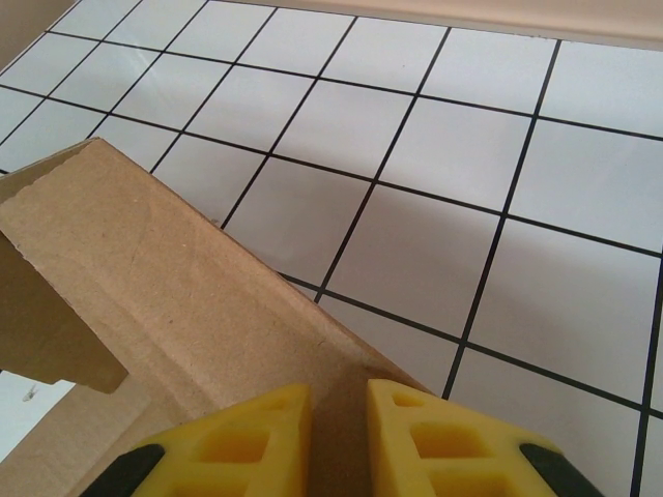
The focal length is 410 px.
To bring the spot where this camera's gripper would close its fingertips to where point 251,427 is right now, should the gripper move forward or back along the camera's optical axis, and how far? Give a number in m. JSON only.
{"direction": "back", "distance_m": 0.023}

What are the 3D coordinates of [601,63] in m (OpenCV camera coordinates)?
(0.229, -0.160, 0.343)

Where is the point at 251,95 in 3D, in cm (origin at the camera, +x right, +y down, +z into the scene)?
(-7.8, -15.4, 40.0)

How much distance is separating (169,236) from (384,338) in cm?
17.3

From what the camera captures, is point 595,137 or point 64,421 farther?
point 595,137

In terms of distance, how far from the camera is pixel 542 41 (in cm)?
36.7

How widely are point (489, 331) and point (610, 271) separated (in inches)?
3.48

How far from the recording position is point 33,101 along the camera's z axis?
45.9cm

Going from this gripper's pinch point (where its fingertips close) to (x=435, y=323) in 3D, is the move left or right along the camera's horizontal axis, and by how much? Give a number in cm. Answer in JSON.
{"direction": "right", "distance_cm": 6.5}

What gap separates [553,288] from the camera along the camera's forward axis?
0.856 feet

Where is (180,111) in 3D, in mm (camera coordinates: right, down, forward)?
(-151, -142, 407)

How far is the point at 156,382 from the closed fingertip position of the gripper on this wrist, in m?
0.05

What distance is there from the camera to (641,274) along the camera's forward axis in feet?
0.84

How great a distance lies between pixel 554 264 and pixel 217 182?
0.27 m

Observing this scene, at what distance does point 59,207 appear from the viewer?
13.7 cm

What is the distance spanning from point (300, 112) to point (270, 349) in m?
0.31

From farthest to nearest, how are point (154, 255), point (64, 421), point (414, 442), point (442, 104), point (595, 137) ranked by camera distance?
point (442, 104)
point (595, 137)
point (64, 421)
point (154, 255)
point (414, 442)

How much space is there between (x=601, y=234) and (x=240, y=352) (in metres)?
0.27

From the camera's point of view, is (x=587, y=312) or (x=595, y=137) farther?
(x=595, y=137)

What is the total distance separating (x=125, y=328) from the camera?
0.367 feet

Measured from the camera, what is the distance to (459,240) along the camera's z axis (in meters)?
0.29

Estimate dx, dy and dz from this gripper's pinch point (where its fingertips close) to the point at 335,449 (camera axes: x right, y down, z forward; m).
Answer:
(-0.001, 0.009, -0.002)

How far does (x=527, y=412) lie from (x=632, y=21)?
352mm

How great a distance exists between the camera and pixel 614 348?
238 millimetres

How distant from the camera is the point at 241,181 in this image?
0.35m

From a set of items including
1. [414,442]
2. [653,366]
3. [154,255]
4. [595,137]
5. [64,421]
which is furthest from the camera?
[595,137]

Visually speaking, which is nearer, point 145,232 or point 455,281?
point 145,232
